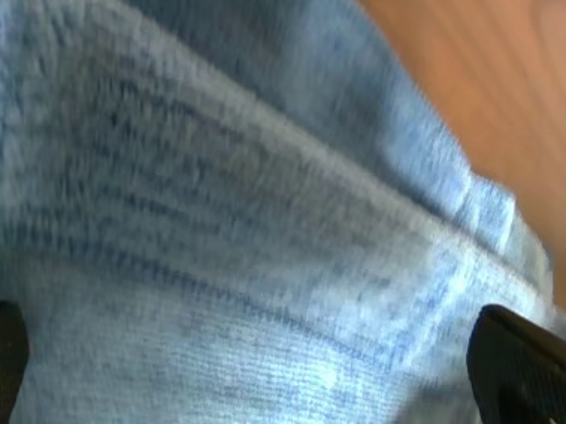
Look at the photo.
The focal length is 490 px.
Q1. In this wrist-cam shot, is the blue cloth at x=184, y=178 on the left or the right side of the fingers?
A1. For the blue cloth at x=184, y=178, it's left.

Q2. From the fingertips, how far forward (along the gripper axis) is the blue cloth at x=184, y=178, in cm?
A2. Roughly 2.6 centimetres.

